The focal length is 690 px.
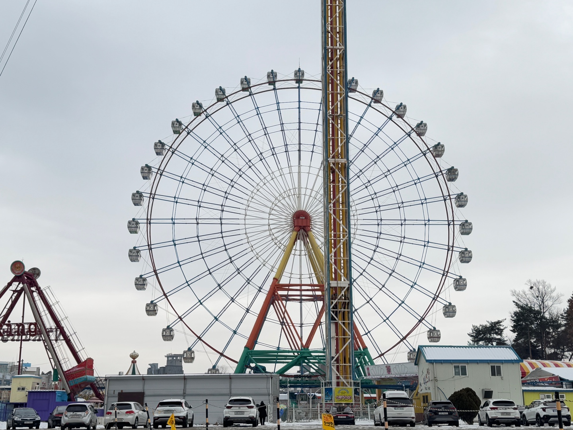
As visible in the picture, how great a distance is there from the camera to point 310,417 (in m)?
39.6

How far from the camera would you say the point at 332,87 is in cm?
4506

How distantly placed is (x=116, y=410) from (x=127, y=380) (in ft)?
41.0

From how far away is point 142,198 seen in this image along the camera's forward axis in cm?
5022

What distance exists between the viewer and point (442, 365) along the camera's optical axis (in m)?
43.3

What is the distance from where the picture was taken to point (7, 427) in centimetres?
3931

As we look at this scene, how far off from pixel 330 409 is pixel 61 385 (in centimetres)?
4325

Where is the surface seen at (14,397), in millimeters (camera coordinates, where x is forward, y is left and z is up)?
(65688, 25861, -17373)

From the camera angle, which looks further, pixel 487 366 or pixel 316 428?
pixel 487 366

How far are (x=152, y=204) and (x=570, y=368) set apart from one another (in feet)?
124

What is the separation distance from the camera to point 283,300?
48438 mm

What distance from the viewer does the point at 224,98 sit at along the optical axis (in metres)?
52.3

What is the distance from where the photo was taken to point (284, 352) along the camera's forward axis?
160 ft

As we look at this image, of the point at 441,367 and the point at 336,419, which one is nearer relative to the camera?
the point at 336,419

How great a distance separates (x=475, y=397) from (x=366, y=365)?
519 inches

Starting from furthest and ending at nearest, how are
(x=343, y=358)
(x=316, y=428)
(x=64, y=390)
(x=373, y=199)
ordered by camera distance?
1. (x=64, y=390)
2. (x=373, y=199)
3. (x=343, y=358)
4. (x=316, y=428)

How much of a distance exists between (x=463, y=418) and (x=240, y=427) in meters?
15.8

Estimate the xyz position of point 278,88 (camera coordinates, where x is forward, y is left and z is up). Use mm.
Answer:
(53719, 604, 9807)

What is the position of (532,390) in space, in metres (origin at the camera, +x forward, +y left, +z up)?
(47.06, -16.76, -11.99)

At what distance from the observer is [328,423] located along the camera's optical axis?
64.5 feet

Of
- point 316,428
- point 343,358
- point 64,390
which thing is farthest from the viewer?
point 64,390

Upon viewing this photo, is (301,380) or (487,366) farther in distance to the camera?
(301,380)

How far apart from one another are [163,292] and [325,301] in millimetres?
12958
